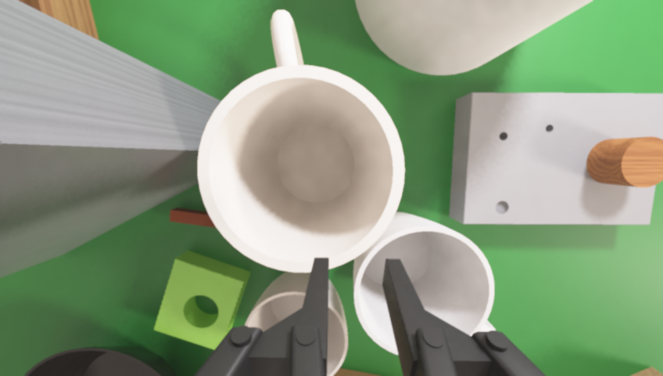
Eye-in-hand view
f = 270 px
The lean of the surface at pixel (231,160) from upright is 1 degree.
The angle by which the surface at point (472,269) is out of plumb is 4 degrees.
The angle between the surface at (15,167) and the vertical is 0 degrees.
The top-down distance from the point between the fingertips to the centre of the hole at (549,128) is 164 mm.
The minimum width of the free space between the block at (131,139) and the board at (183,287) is 47 mm.
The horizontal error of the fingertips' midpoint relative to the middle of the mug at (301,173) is 40 mm.
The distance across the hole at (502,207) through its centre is 10 mm.
